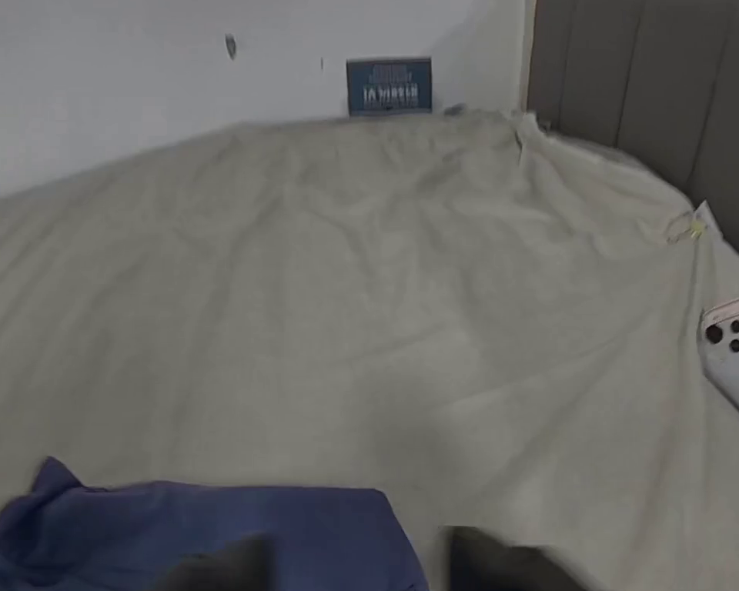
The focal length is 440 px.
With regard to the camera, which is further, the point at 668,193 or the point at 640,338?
the point at 668,193

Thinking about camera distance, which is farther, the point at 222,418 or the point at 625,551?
the point at 222,418

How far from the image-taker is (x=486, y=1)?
773 millimetres

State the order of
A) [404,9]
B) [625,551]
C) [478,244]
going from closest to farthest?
[625,551] → [478,244] → [404,9]

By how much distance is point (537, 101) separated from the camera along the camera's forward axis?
74.6cm

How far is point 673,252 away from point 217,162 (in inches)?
24.75

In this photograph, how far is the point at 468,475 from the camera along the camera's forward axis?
8.62 inches

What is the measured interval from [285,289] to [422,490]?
8.04 inches

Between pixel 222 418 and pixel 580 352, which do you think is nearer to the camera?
pixel 222 418

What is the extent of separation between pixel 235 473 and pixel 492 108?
36.71 inches

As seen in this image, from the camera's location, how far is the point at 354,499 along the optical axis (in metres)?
0.21

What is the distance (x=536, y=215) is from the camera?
437 mm

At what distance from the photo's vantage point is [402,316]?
32.3 cm

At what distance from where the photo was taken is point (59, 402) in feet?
0.88

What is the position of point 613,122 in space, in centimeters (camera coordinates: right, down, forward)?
(34.8, -25.6, 54.0)

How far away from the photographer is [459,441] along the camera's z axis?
0.778 feet

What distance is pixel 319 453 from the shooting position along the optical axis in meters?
0.24

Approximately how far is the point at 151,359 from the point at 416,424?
20.3 centimetres

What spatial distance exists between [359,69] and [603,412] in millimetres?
812

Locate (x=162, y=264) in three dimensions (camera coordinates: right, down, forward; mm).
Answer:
(-206, -35, 406)

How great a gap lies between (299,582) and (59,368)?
265 millimetres

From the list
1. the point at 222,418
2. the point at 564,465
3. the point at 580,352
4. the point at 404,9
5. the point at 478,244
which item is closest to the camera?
the point at 564,465

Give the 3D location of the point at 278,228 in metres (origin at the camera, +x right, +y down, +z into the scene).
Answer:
(-0.093, -0.070, 0.443)
